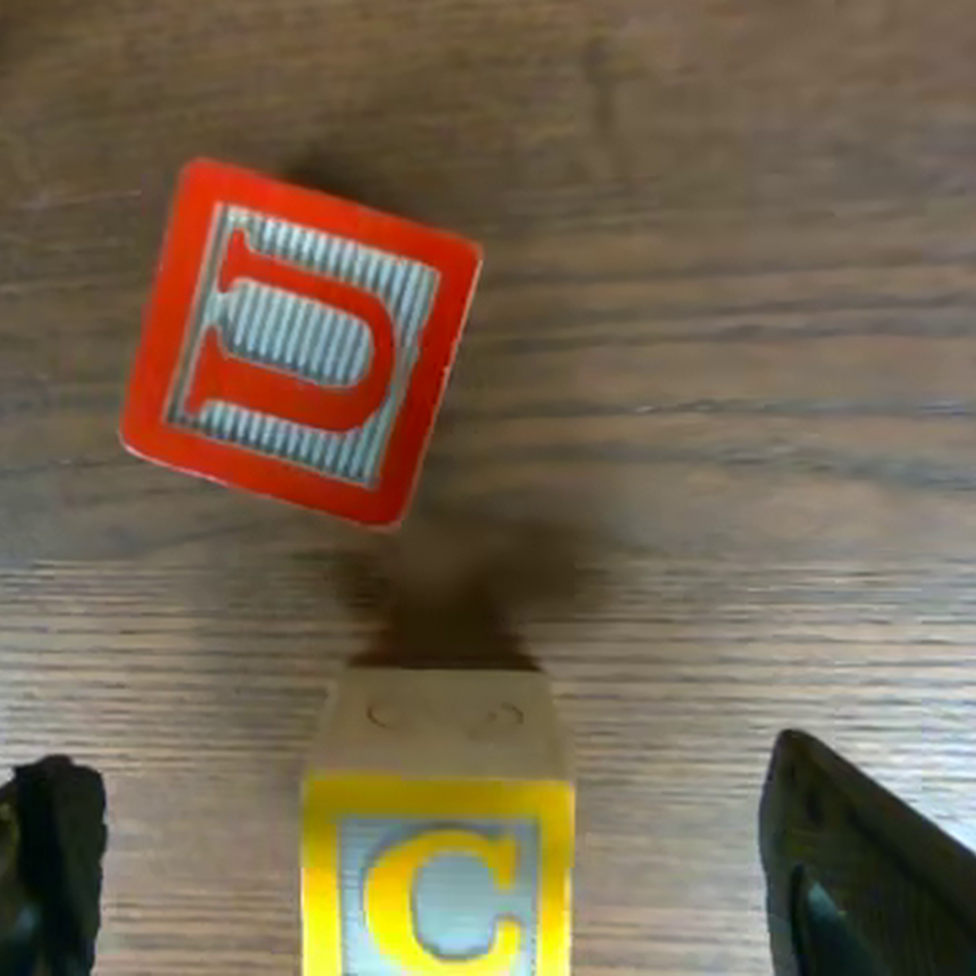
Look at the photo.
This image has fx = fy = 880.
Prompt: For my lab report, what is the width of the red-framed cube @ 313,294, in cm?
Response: ~3.1 cm

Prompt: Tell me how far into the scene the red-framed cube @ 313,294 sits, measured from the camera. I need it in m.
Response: ~0.087 m

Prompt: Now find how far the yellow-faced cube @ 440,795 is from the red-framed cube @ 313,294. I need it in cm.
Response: ~5.5 cm

